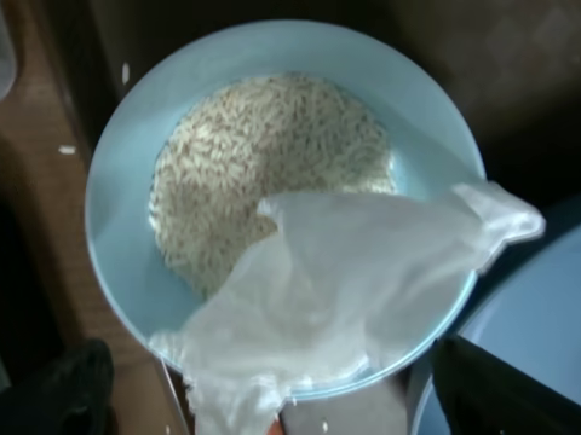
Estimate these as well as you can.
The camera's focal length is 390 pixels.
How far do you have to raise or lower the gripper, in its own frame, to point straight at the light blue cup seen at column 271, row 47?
up 6.7 cm
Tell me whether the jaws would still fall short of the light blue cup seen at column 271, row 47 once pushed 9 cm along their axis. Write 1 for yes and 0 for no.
0
